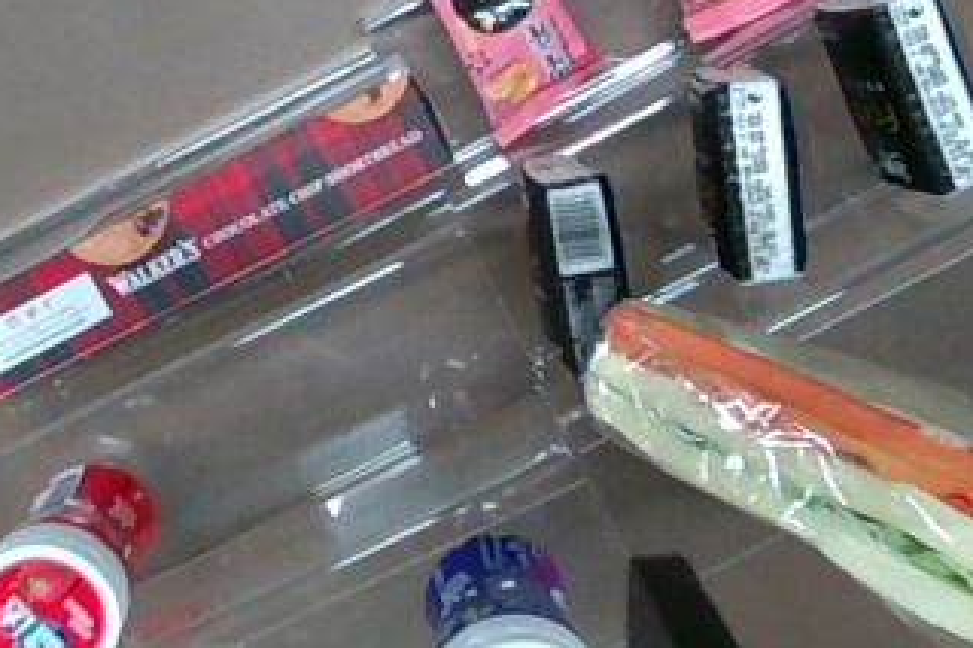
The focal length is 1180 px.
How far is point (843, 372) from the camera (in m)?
0.367
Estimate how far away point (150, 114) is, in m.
0.561
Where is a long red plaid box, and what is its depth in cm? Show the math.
Position in the image: (372, 147)
Opposite edges: (140, 207), (187, 298)
Span in pixels = √((187 − 140)² + (298 − 207)²) = 102 px
Actual span ≈ 4.1 cm
Depth = focal length × actual span ÷ span in pixels = 1180 × 4.1 ÷ 102 = 47.4 cm
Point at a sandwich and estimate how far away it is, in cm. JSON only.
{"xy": [880, 466], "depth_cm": 34.2}
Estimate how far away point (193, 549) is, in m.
0.569
